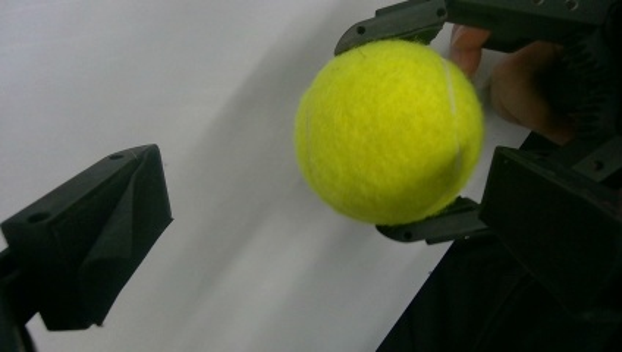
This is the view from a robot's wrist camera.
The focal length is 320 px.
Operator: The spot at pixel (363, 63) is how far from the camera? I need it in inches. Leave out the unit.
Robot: 3.9
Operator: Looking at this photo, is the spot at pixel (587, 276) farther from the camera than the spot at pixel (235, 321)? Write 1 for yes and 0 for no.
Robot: 0
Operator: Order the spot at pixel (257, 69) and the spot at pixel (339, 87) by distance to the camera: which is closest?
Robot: spot at pixel (339, 87)
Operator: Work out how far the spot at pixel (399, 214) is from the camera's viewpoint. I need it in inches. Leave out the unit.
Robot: 4.2
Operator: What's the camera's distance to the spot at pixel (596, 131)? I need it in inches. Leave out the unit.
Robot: 4.4
